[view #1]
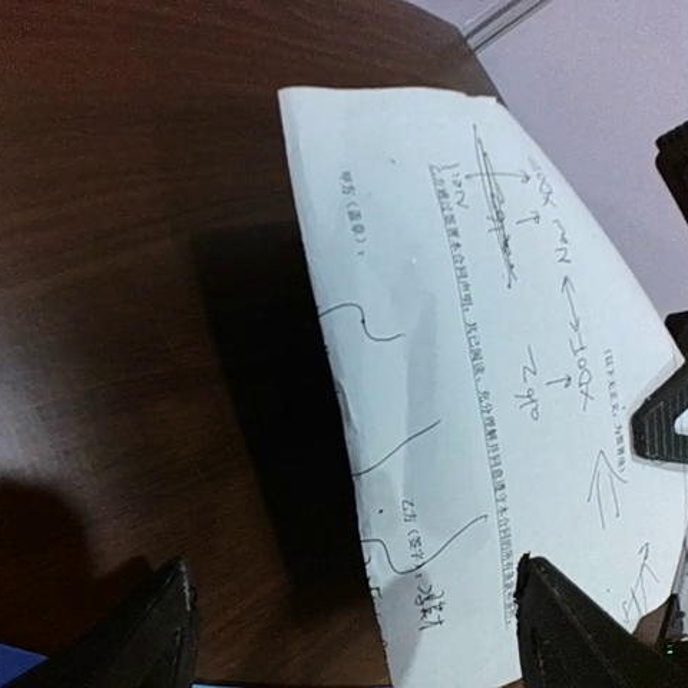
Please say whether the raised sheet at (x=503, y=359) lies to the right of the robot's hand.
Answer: yes
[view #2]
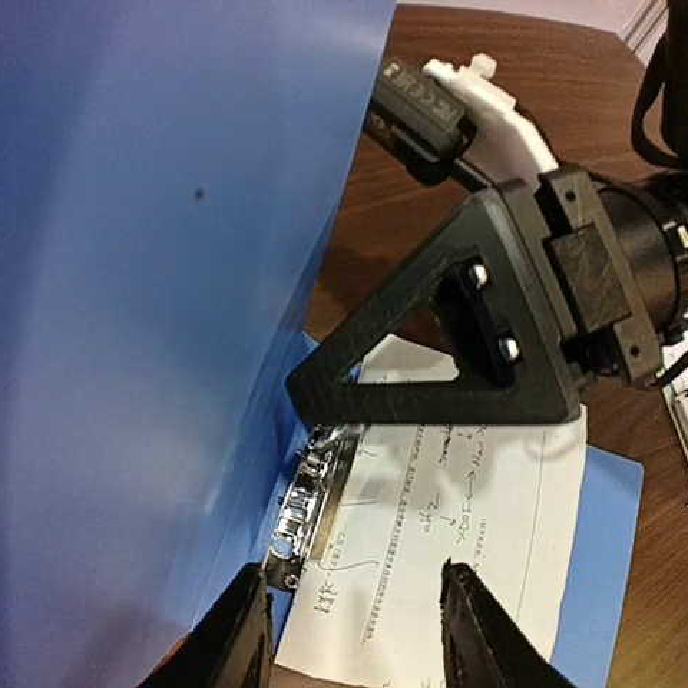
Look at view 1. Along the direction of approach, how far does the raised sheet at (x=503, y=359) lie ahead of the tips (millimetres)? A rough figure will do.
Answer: 58
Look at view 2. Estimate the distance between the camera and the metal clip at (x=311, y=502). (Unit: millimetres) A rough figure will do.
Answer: 231
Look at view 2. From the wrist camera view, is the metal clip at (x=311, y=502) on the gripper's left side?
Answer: yes
